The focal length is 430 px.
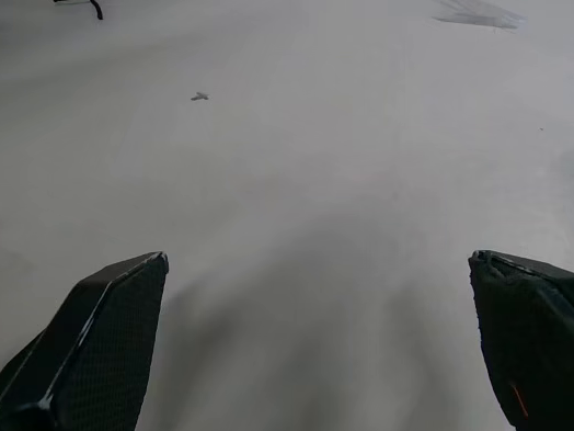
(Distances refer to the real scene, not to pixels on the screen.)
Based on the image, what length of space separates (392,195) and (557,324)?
120 millimetres

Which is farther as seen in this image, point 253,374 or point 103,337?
point 253,374

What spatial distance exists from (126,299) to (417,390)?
0.092 metres

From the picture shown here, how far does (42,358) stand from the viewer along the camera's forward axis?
0.060 m

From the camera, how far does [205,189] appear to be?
0.174 meters

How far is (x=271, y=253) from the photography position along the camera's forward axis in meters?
0.158

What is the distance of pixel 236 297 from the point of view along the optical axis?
14.4cm

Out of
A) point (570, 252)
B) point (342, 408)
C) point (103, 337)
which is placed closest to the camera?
point (103, 337)

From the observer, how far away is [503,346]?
8.3cm

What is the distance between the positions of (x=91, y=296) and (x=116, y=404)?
19 mm

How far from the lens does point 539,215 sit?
0.188 meters

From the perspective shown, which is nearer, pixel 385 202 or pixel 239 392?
pixel 239 392

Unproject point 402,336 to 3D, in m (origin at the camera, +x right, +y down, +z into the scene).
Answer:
(0.037, 0.039, 0.140)

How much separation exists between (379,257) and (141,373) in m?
0.102

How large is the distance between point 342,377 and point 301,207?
0.226ft

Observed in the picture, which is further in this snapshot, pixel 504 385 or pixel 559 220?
pixel 559 220

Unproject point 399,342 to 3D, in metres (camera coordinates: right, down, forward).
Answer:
(0.036, 0.041, 0.138)

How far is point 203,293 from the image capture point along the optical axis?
5.65 inches

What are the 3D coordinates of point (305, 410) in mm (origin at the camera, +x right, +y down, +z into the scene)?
(5, 56, 123)

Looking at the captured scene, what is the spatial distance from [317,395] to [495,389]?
2.18 inches

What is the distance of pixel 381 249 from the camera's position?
165 mm

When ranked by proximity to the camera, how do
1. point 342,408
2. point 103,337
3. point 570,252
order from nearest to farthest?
point 103,337 → point 342,408 → point 570,252

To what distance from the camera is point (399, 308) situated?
14.7 centimetres
